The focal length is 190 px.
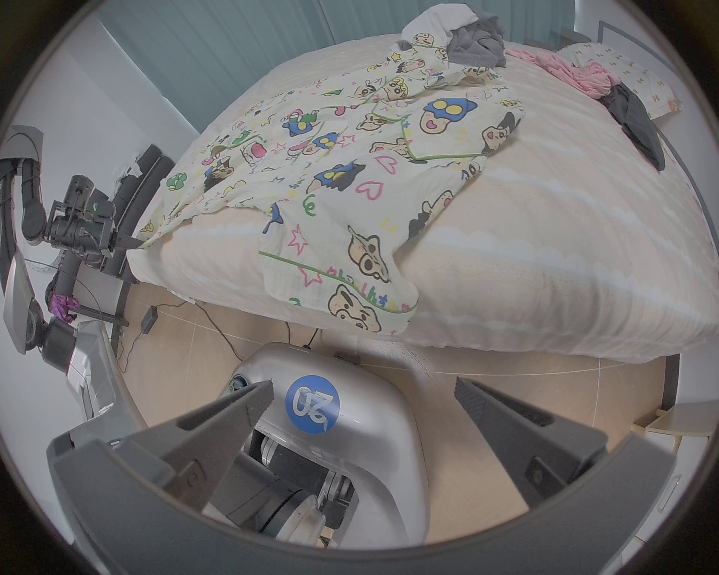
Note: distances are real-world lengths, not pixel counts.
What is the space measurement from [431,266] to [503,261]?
54mm

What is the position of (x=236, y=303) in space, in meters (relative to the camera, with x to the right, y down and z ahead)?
(-0.179, 0.022, 0.253)

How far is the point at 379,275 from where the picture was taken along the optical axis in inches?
5.75

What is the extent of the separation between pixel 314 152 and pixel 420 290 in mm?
193

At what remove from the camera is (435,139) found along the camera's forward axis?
14.6 centimetres

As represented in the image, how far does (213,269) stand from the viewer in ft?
0.684

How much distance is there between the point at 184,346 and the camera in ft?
2.390

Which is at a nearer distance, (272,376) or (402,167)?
(402,167)

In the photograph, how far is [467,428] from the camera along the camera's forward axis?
0.410 meters

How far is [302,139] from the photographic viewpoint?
0.208 meters

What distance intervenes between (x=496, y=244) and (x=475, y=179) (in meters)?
0.063

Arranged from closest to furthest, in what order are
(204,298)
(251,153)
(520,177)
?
(520,177) < (251,153) < (204,298)

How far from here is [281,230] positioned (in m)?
0.173

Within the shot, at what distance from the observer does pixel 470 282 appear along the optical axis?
0.127 metres

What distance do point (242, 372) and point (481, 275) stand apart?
0.404 m

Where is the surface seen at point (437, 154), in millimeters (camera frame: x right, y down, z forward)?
(72, -122, 149)

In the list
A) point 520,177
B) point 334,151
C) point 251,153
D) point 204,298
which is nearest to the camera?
point 520,177

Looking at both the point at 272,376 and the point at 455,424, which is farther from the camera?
the point at 455,424

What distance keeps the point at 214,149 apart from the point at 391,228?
421mm

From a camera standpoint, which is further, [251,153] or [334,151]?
[251,153]

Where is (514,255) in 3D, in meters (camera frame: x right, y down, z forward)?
(0.114, -0.023, 0.118)

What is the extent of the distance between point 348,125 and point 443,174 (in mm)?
152

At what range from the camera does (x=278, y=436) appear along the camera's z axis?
262 mm
